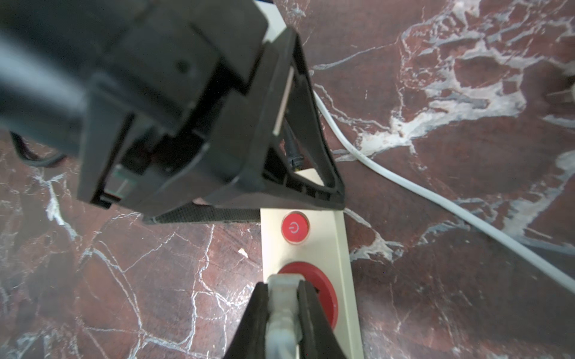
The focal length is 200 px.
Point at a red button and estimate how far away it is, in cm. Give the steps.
Position in the image: (294, 225)
Edge pixels: (281, 227), (308, 227)
Span in the image = 308 - 281 = 27 px
True span ≈ 1.6 cm
Distance = focal length · true span / span in the image = 200 · 1.6 / 27 = 11.9 cm
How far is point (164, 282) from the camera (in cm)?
17.7
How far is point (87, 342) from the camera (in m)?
0.19
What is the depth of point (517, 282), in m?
0.11
